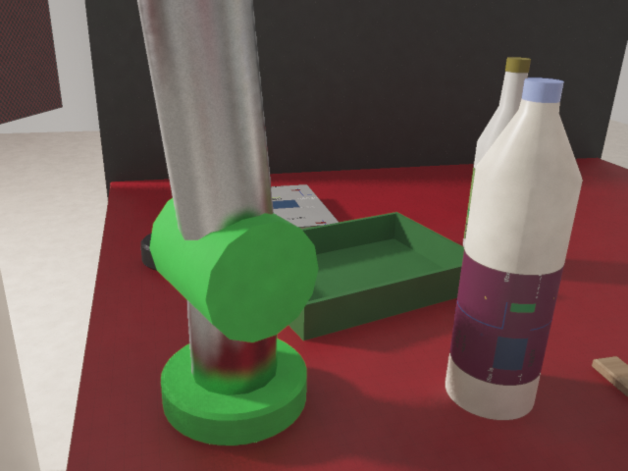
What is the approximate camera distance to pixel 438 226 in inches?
40.16

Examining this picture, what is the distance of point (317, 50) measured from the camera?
3.972 feet

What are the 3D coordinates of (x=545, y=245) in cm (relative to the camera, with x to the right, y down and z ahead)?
(19.4, 0.9, 48.3)

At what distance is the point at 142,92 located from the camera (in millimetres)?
1150

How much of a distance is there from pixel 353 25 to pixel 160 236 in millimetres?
859

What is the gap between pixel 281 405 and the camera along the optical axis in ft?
1.68

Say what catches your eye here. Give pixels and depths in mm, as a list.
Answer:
- bottle (513, 259): 490 mm
- tray (373, 263): 862 mm

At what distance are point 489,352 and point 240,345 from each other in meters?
0.23

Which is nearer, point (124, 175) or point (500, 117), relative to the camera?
point (500, 117)

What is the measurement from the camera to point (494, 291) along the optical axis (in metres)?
0.51

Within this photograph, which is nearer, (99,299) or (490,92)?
(99,299)

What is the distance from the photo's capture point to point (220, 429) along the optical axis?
499 millimetres

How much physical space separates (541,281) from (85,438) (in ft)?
1.39

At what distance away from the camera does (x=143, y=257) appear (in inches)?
32.61

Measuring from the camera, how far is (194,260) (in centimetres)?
45.6

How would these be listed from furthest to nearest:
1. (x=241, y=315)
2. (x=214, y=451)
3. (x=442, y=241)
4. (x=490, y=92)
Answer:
(x=490, y=92) > (x=442, y=241) > (x=214, y=451) > (x=241, y=315)

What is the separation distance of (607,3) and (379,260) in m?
0.95

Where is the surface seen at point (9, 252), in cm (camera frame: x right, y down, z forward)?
(-138.2, 7.8, 261.7)
